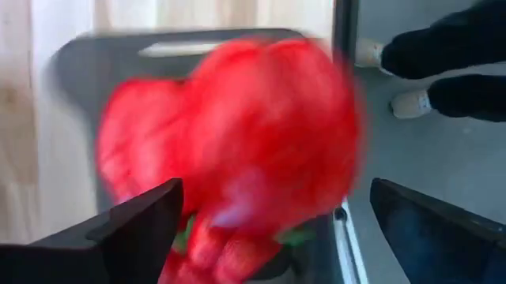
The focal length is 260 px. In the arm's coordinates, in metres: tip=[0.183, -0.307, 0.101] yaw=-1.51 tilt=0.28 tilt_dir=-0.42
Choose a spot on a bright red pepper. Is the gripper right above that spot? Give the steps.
Bright red pepper: at (248, 129)
Going straight down, the gripper lands at: (275, 184)
Offset right in the picture ≈ -0.012 m
Offset up in the picture ≈ 0.026 m
Picture right, in the arm's axes = (cos(yaw), sin(yaw)) = (cos(-1.51), sin(-1.51)) = (0.061, -0.998)
Picture up, in the arm's axes = (-sin(yaw), cos(yaw)) = (0.998, 0.061)
Move = offset right × picture right + offset up × picture up = -0.012 × (0.061, -0.998) + 0.026 × (0.998, 0.061) = (0.025, 0.014) m
Target = tip + move = (0.183, -0.307) + (0.025, 0.014) = (0.208, -0.293) m
Length of the move = √(0.025² + 0.014²) = 0.029 m
Lined up (within 0.02 m)? 0.029 ≥ 0.02, so no
